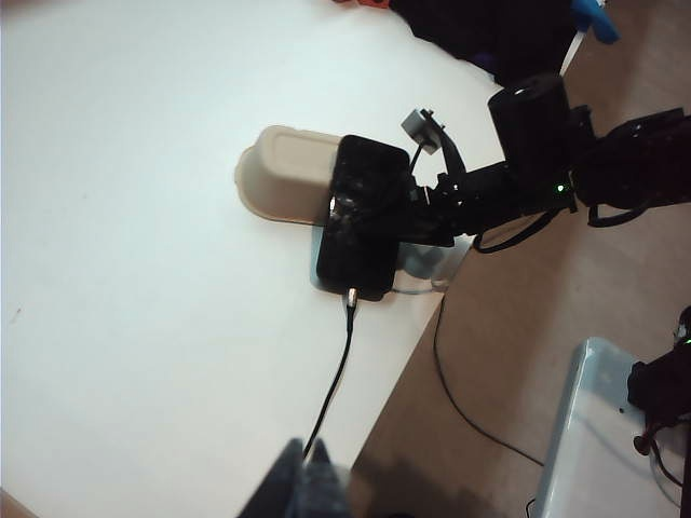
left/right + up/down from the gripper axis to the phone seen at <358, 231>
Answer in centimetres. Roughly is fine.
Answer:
right 1 cm; down 14 cm
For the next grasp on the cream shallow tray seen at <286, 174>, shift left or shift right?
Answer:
left
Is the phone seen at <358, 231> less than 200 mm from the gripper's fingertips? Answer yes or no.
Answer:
no
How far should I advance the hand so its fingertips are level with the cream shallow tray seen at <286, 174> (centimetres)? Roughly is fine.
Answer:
about 43 cm
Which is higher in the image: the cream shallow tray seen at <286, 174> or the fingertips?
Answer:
the cream shallow tray seen at <286, 174>
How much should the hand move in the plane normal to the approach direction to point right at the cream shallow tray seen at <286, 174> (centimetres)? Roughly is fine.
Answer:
left 7 cm; down 9 cm
